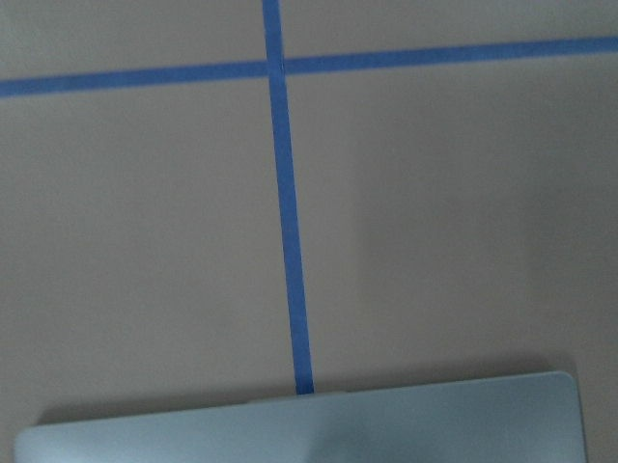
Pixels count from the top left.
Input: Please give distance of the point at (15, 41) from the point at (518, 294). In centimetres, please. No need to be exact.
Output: 33 cm
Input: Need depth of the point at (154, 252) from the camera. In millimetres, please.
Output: 255 mm
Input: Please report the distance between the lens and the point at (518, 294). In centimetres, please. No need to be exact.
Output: 26 cm
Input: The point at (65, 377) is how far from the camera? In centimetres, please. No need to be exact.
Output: 25 cm
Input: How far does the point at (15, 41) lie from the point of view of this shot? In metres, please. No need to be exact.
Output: 0.26 m
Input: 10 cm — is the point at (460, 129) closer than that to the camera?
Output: no
